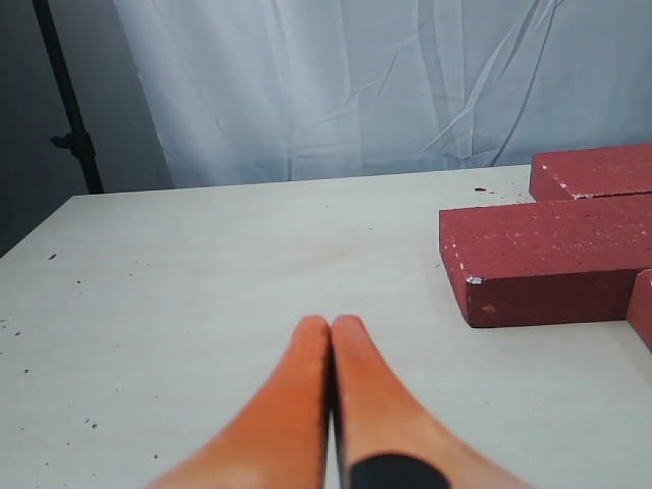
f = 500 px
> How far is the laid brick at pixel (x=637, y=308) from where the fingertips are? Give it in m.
Around 0.350 m
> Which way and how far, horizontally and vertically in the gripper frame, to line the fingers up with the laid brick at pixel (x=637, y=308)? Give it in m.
Right: 0.232 m / down: 0.122 m
